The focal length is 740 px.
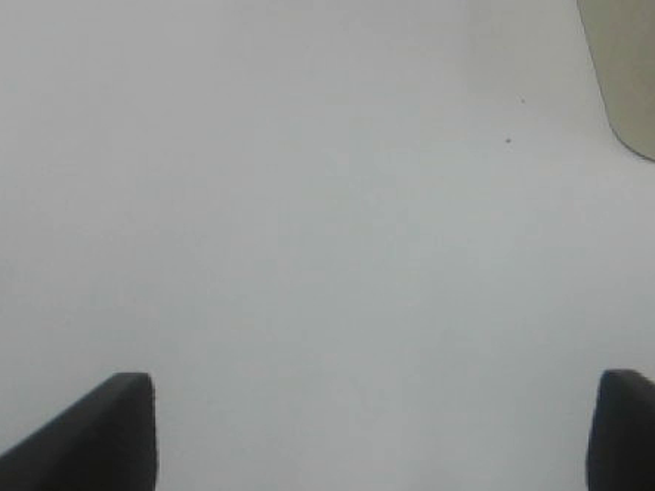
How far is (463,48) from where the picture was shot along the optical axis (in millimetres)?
463

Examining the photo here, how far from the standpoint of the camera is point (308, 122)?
434 mm

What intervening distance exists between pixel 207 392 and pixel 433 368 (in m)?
0.107

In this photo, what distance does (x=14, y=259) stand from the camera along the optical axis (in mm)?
390

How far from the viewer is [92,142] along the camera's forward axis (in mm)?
428

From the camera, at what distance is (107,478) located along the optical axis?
0.101 metres

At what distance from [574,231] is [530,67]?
0.121 metres

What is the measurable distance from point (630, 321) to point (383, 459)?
14.2 centimetres

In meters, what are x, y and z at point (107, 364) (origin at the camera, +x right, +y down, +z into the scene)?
(-0.103, 0.056, 0.359)

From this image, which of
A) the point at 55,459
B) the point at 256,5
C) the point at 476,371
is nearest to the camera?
the point at 55,459

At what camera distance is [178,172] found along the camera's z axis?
416 mm

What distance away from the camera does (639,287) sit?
0.373m

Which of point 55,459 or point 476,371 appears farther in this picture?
point 476,371

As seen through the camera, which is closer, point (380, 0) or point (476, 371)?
point (476, 371)

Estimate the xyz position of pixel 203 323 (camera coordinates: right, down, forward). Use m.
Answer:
(-0.061, 0.038, 0.369)

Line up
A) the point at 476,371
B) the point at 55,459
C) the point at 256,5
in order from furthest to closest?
the point at 256,5 → the point at 476,371 → the point at 55,459

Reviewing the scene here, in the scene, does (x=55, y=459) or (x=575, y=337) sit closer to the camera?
(x=55, y=459)

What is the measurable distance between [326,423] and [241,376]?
4.6 centimetres

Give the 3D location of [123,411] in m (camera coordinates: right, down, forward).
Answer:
(-0.028, 0.023, 0.105)

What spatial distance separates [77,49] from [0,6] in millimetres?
66

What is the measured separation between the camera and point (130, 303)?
37.5cm

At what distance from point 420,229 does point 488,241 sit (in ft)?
0.120

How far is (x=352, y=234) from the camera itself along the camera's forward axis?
39.4 centimetres
